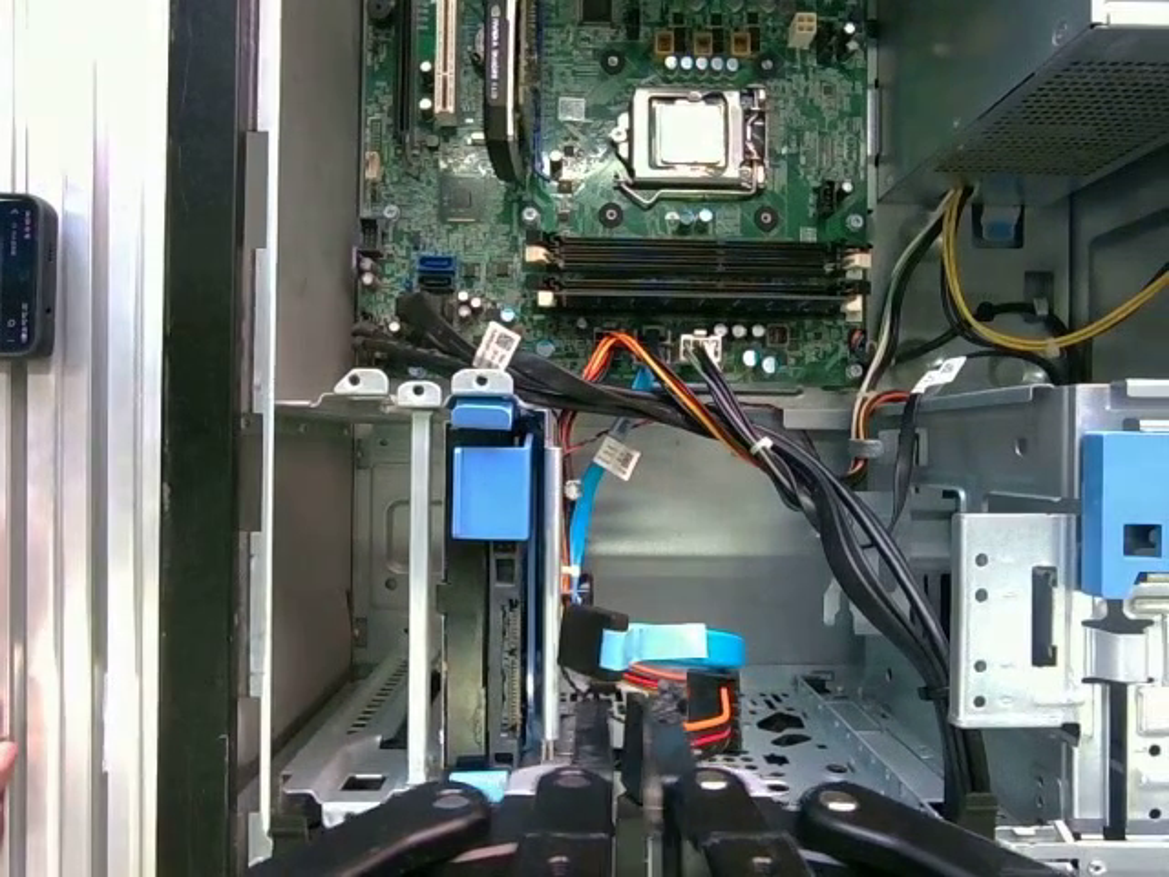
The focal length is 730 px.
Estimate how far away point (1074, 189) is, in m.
0.337
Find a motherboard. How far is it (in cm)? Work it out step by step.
Pixel: (587, 169)
Edges: (362, 193), (866, 193)
Apparent size = 866 − 362 = 504 px
Physical size ≈ 24.3 cm
Depth = focal length × physical size / apparent size = 730 × 24.3 / 504 = 35.2 cm
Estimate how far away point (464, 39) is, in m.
0.342
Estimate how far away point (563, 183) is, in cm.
34.4
